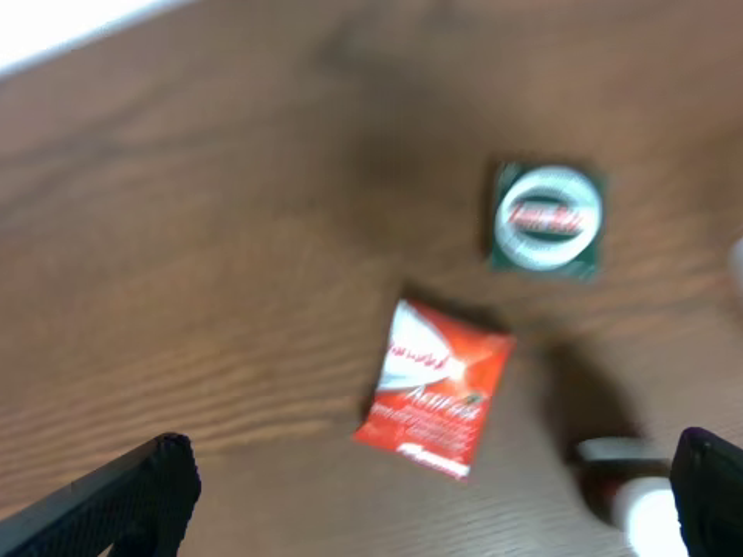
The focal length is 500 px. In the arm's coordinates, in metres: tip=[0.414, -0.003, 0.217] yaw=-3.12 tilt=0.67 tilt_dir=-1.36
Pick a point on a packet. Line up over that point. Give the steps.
Packet: pixel (446, 356)
Where the gripper would land: (469, 407)
Error right in the image ≈ -0.012 m
Error up in the image ≈ 0.027 m
Image right, in the arm's axes = (cos(yaw), sin(yaw)) = (cos(-3.12), sin(-3.12)) = (-1.000, -0.022)
Image up, in the arm's axes = (-sin(yaw), cos(yaw)) = (0.022, -1.000)
Move = error right × image right + error up × image up = -0.012 × (-1.000, -0.022) + 0.027 × (0.022, -1.000) = (0.013, -0.027) m
New position = tip + move = (0.414, -0.003) + (0.013, -0.027) = (0.427, -0.030) m
Length of the move = √(0.013² + (-0.027)²) = 0.030 m
Lined up already (within 0.02 m)? 0.030 ≥ 0.02, so no
